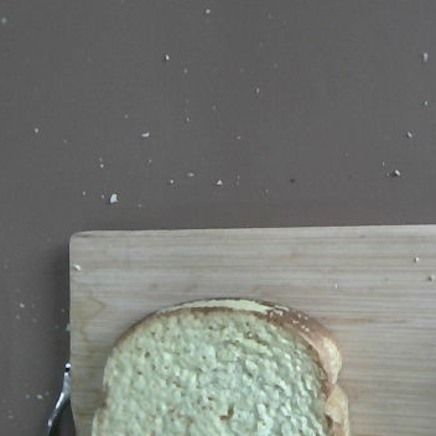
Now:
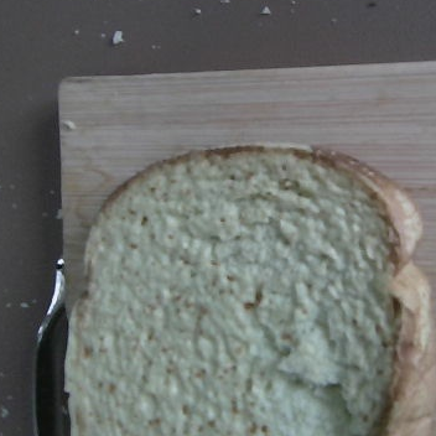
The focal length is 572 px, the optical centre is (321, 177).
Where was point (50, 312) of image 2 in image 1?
[59, 404]
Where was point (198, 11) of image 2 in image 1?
[171, 182]
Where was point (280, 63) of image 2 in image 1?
[229, 220]
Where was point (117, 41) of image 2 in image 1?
[112, 201]
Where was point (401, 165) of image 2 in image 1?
[308, 301]
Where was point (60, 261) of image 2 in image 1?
[67, 365]
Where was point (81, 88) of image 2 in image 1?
[85, 241]
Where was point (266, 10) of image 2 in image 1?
[219, 182]
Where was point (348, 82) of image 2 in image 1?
[272, 242]
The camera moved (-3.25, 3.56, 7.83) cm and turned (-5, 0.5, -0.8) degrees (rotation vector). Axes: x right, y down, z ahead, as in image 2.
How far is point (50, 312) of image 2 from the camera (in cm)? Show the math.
In image 1: (59, 404)
Lens distortion: small
Without the rotation = (59, 404) rotated by (5, -0.5, 0.8) degrees = (58, 345)
Parallax in y = 345 − 312 = 33 px
Pixels from centre = 345 − 177 = 168 px
Depth = (focal length × move down − pixels from centre × move ahead) / parallax = (572 × 3.56 − 168 × 7.83) / 33 = (2036.32 − 1315.44) / 33 = 720.88 / 33 = 21.8 cm
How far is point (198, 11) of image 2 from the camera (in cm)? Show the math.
In image 1: (171, 182)
Lens distortion: small
Without the rotation = (171, 182) rotated by (5, -0.5, 0.8) degrees = (165, 130)
Parallax in y = 130 − 11 = 119 px
Pixels from centre = 130 − 177 = -47 px
Depth = (focal length × move down − pixels from centre × move ahead) / parallax = (572 × 3.56 − (-47) × 7.83) / 119 = (2036.32 − (-368.01)) / 119 = 2404.33 / 119 = 20.2 cm
